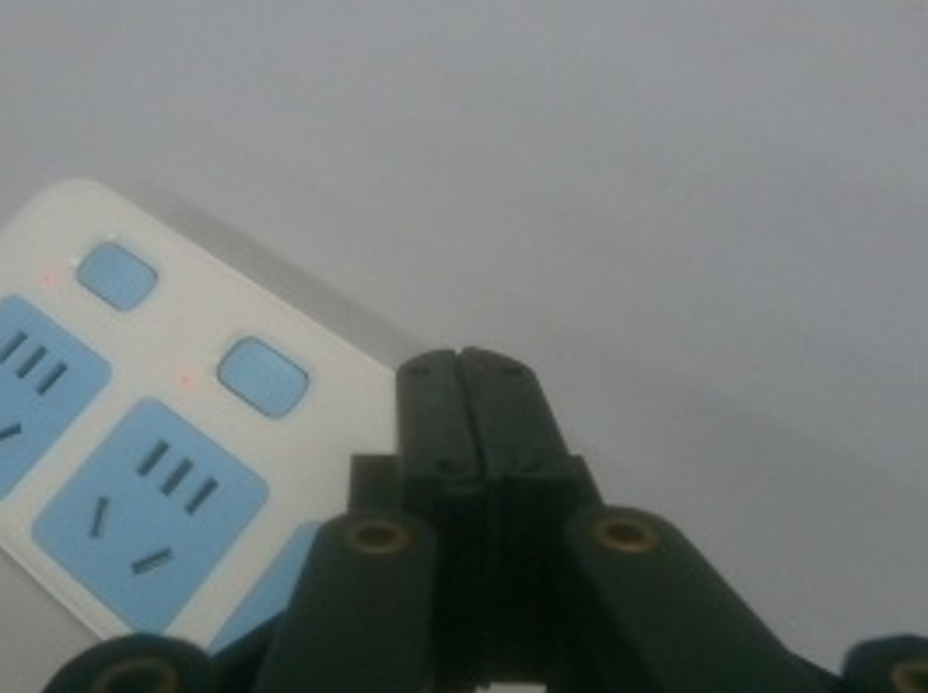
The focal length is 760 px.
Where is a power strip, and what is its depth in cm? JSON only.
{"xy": [127, 404], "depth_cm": 15.1}
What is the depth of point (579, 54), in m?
0.213
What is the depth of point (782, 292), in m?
0.180
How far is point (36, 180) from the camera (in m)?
0.212
